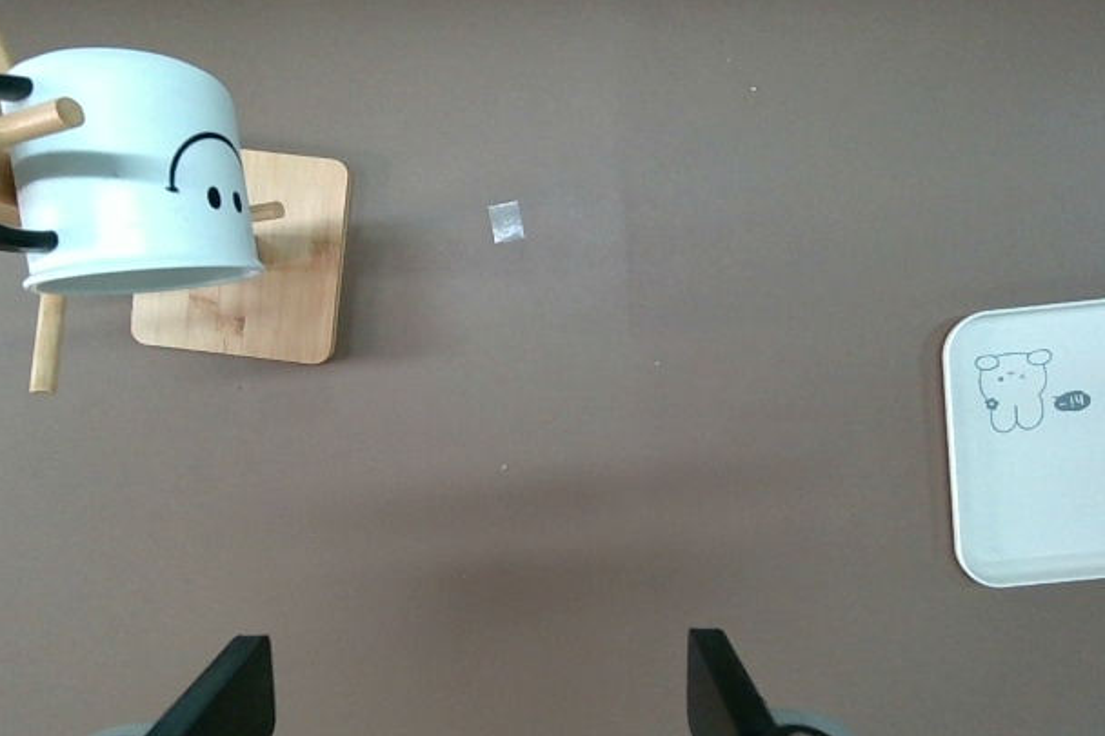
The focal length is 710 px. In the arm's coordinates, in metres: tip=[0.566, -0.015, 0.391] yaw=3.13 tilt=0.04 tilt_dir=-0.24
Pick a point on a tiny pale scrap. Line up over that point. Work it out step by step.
Tiny pale scrap: at (506, 222)
Where the gripper would land: (534, 420)
Offset right in the image ~ -0.019 m
Offset up in the image ~ 0.155 m
Image right, in the arm's axes = (cos(yaw), sin(yaw)) = (cos(3.13), sin(3.13)) = (-1.000, 0.012)
Image up, in the arm's axes = (-sin(yaw), cos(yaw)) = (-0.012, -1.000)
Move = offset right * image right + offset up * image up = -0.019 * (-1.000, 0.012) + 0.155 * (-0.012, -1.000) = (0.017, -0.155) m
New position = tip + move = (0.566, -0.015) + (0.017, -0.155) = (0.583, -0.170) m
Length of the move = sqrt(0.017**2 + (-0.155)**2) = 0.156 m
Lined up already (within 0.02 m)? 0.156 >= 0.02, so no
